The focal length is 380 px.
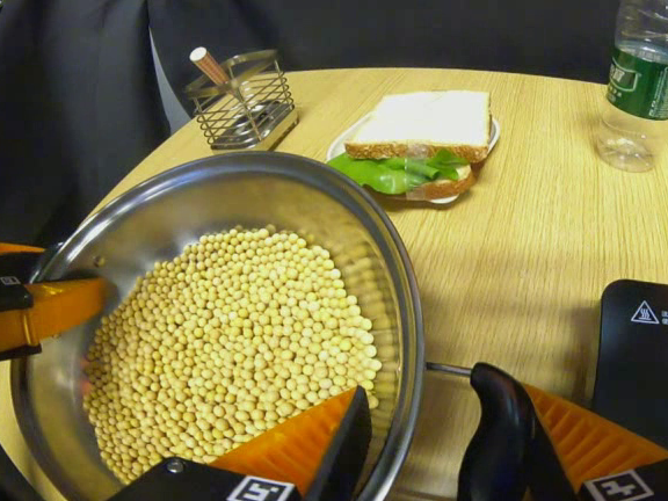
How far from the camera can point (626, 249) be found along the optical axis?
0.662 feet

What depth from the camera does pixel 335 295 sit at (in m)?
0.212

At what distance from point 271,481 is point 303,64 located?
709 mm

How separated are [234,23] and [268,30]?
82 mm

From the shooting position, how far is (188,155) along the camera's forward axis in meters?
0.452

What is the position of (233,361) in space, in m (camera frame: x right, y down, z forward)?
(-0.064, 0.075, 0.212)

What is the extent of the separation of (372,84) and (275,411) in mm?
467

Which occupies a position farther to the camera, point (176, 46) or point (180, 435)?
point (176, 46)

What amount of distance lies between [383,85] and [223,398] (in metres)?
0.459

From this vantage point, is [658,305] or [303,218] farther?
[303,218]

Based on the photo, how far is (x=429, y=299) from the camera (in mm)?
235

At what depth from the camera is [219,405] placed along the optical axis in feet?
0.645

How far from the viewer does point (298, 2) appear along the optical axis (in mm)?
492

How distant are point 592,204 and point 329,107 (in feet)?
1.132

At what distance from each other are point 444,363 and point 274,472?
0.143 metres

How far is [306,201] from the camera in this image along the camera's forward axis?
0.213 meters

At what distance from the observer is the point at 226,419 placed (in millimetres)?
188

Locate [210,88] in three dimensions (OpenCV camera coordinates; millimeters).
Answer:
(-131, -170, 316)

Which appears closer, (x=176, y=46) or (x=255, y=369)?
(x=255, y=369)

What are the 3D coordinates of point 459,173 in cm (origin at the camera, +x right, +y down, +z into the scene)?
(9.6, -6.8, 26.8)

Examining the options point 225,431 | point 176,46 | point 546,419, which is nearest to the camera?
point 546,419

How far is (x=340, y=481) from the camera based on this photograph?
0.296 feet

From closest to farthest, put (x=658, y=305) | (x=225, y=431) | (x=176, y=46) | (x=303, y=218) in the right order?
1. (x=658, y=305)
2. (x=225, y=431)
3. (x=303, y=218)
4. (x=176, y=46)
